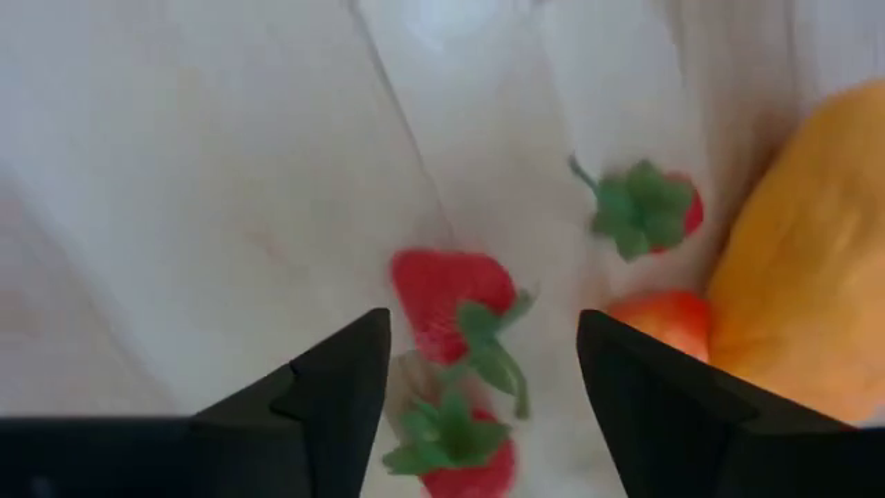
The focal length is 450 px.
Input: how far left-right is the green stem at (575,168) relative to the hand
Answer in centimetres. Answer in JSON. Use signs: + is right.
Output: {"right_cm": 2.9}
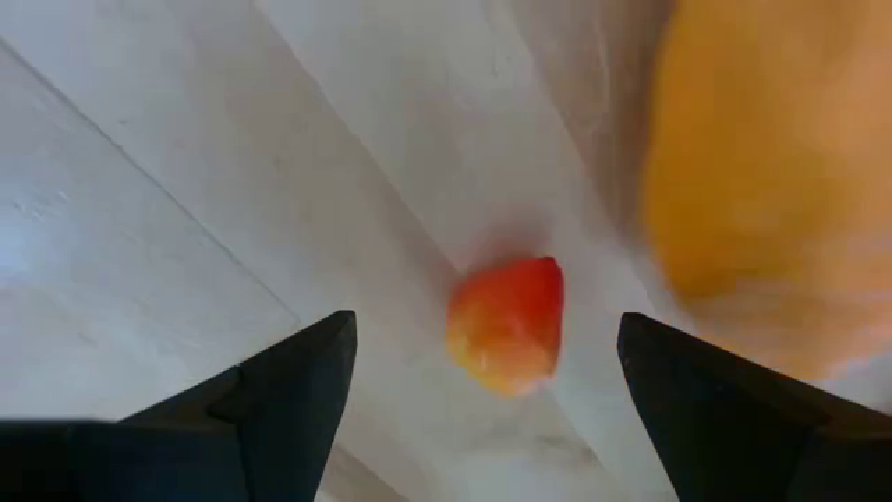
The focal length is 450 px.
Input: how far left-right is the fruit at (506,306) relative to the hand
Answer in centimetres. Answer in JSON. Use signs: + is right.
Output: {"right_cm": 0.4}
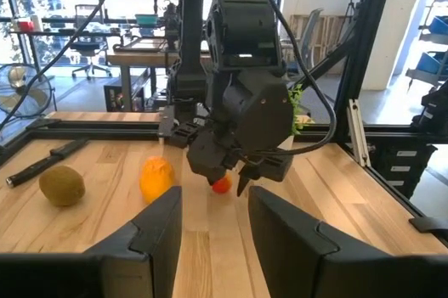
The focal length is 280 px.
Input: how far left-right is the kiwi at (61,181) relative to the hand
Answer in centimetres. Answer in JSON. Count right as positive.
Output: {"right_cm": -21.2}
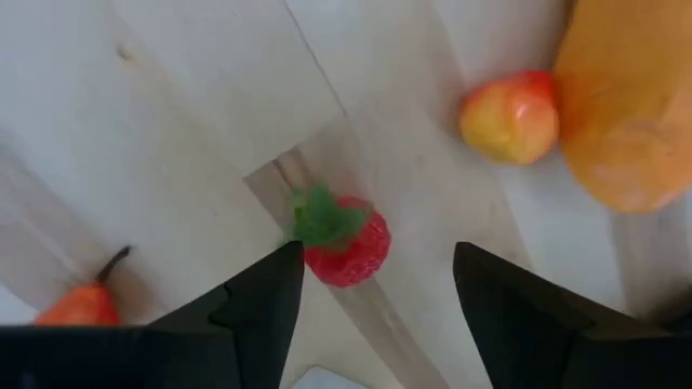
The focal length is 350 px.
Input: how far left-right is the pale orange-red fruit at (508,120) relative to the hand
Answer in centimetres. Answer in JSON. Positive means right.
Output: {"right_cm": 4.0}
